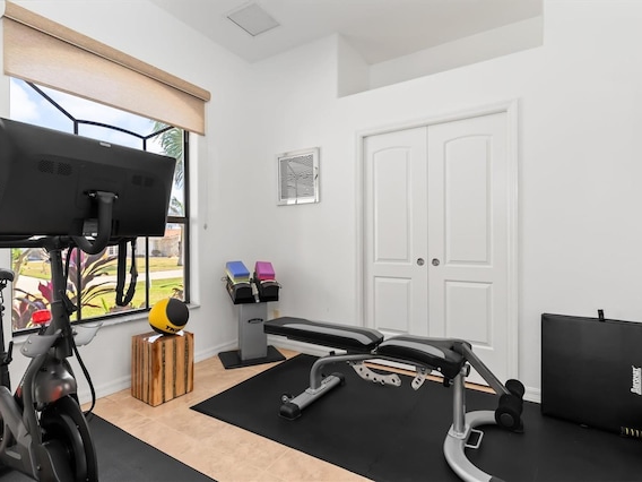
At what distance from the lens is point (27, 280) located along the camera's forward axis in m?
2.56

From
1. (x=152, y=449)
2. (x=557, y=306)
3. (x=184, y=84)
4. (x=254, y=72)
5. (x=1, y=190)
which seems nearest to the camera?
(x=1, y=190)

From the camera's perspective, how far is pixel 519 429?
215 cm

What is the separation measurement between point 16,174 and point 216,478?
5.33 feet

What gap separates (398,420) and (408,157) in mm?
2183

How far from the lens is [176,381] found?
8.94 feet

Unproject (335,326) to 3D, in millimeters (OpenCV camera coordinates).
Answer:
(102, 600, 2487)

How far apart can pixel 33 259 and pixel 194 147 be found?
1.64 m

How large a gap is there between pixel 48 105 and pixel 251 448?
8.97ft

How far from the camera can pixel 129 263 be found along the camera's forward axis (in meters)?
3.18

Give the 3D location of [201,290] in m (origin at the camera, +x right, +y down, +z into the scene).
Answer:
(-1.19, 0.49, 3.58)

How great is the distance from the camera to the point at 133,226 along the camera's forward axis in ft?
4.85

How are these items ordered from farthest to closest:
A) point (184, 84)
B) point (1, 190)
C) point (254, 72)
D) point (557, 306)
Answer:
point (254, 72) → point (184, 84) → point (557, 306) → point (1, 190)

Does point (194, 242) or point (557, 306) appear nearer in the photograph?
point (557, 306)

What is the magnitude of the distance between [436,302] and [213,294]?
222 centimetres

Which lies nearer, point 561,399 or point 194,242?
point 561,399

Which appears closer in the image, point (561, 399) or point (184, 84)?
point (561, 399)

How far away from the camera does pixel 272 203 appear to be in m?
4.07

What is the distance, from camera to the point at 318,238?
12.3ft

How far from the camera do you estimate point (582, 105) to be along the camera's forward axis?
2446 mm

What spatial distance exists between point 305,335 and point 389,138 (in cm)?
200

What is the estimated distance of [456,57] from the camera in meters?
3.66

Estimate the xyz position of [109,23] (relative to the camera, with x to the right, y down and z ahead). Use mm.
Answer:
(-1664, -1712, 2830)
